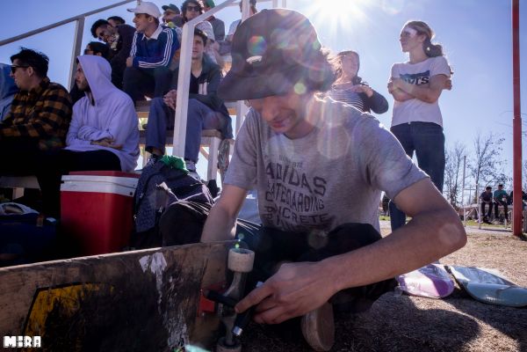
Input: For a 0.2 metres opening, is the black backpack narrow enough? Reply YES or NO.
Output: NO.
Input: What's nearer the camera in this picture, the person wearing sunglasses seen at (115, 46) or the distant person seen at (420, 104)? Answer in a sentence.
Output: Of the person wearing sunglasses seen at (115, 46) and the distant person seen at (420, 104), the lower depth value goes to the distant person.
Input: Does the person wearing sunglasses seen at (115, 46) surpass 0.3 metres in width? Reply YES or NO.
Output: YES.
Input: How far is the black backpack seen at (160, 198) from the distant person seen at (420, 104)? Answer in a sentence.
Output: The real-world distance between the black backpack seen at (160, 198) and the distant person seen at (420, 104) is approximately 1.83 metres.
Input: Give me a length estimate for the black backpack. Answer in a sentence.
Output: The actual length of the black backpack is close to 0.50 metres.
